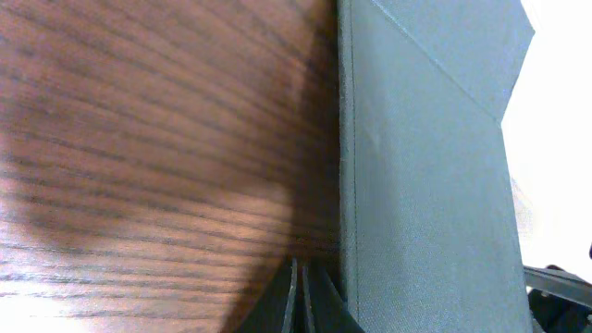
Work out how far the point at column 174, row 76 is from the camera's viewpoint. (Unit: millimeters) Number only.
87
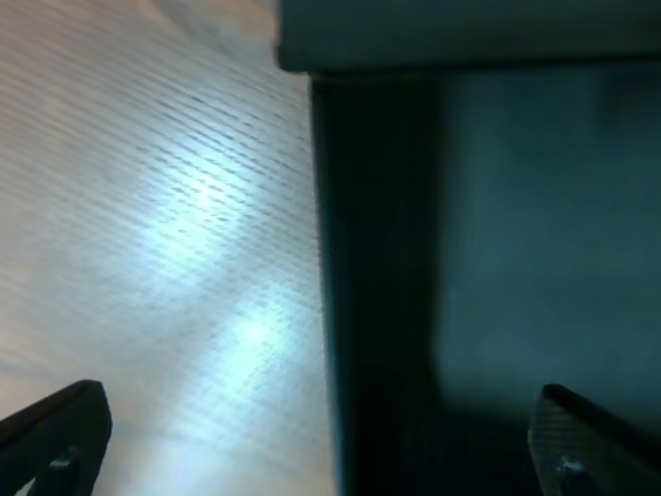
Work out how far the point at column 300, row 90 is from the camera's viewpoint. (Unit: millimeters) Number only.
151
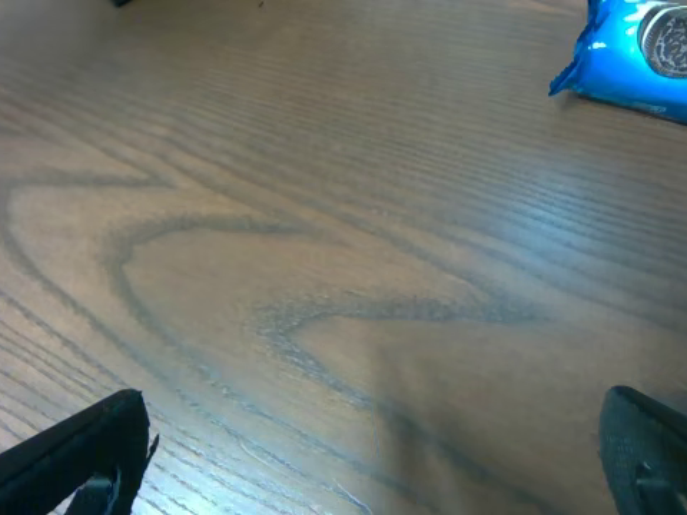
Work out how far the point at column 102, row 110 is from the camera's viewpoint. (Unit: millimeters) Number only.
287
